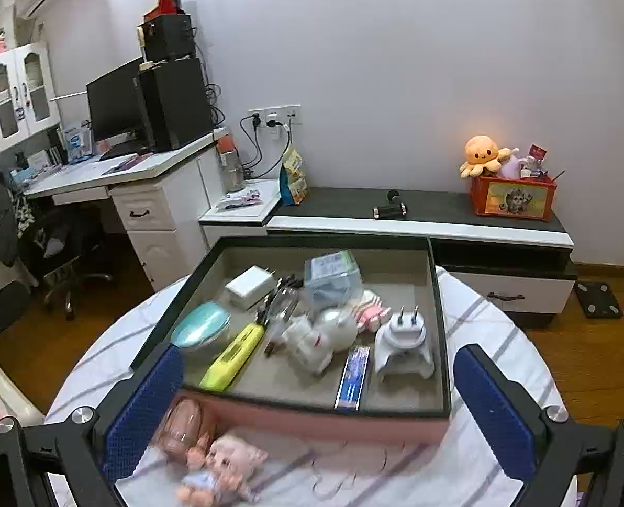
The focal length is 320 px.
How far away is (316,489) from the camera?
0.677ft

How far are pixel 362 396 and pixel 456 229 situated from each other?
3.083 feet

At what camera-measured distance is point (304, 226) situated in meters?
1.194

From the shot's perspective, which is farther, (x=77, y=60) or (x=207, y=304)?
(x=77, y=60)

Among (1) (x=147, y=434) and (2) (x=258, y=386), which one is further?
(2) (x=258, y=386)

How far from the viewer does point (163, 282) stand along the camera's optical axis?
4.508 ft

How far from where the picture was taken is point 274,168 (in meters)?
1.496

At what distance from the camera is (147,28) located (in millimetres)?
956

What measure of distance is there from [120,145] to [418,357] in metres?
1.877

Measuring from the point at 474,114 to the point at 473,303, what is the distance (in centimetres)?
109.6

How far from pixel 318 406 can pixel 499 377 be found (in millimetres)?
165

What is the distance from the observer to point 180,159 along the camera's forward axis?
1.155 metres

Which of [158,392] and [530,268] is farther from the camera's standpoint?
[530,268]

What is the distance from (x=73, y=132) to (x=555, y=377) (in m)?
3.015

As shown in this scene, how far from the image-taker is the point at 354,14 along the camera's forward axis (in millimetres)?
1021

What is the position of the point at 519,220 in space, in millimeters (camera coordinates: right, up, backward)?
(798, 129, -1058)

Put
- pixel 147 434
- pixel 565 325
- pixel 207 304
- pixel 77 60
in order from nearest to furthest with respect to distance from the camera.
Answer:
1. pixel 147 434
2. pixel 207 304
3. pixel 565 325
4. pixel 77 60

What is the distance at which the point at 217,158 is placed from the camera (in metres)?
1.391

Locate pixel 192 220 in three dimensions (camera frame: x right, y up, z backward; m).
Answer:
(-0.494, 0.139, -1.273)

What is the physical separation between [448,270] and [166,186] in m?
1.080

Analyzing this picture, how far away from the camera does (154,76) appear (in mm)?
1021

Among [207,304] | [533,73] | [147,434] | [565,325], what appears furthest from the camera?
[565,325]

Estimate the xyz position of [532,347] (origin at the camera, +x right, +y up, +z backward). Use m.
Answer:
(0.243, -0.104, -0.285)
